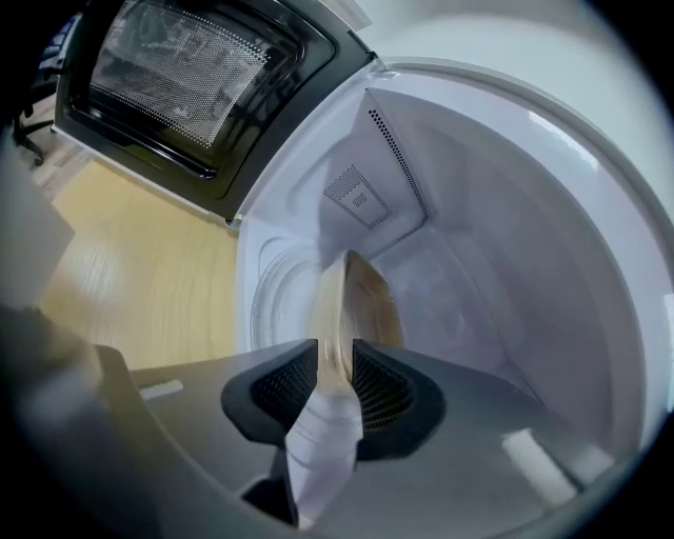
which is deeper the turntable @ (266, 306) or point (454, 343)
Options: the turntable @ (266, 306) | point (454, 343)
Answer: point (454, 343)
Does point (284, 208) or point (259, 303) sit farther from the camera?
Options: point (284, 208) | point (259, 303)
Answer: point (284, 208)
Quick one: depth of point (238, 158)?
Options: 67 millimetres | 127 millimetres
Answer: 127 millimetres
